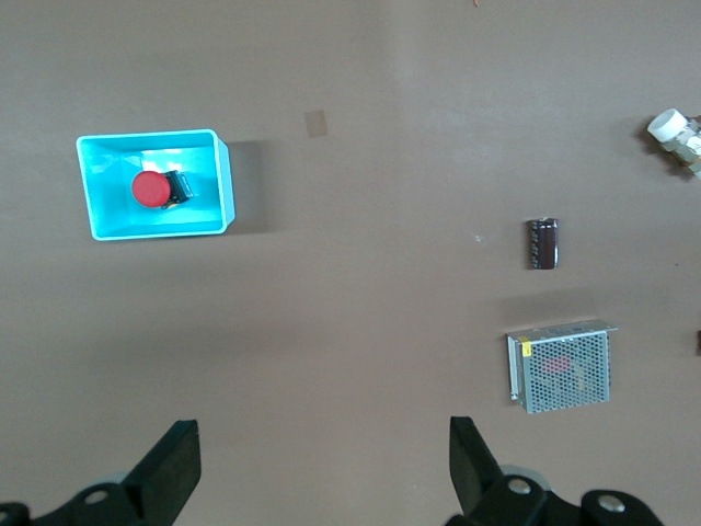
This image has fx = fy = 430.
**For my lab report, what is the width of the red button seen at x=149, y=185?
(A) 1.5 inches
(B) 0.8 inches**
(A) 1.5 inches

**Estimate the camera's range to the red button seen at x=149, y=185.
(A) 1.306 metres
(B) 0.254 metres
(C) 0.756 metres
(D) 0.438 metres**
(D) 0.438 metres

